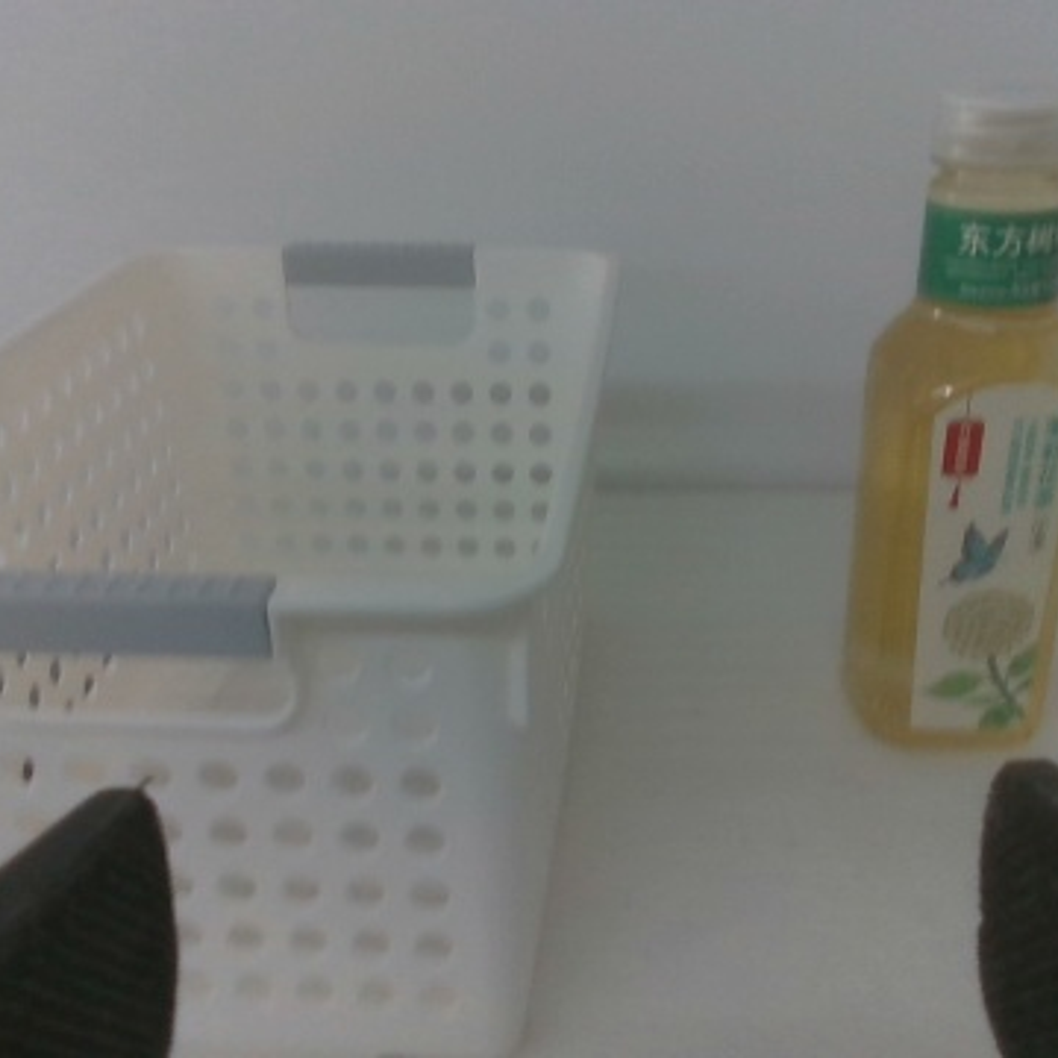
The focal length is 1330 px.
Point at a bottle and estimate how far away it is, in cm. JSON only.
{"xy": [983, 368], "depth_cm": 37.0}
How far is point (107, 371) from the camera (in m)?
0.469
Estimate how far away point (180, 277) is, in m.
0.517
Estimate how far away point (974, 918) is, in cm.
37.5
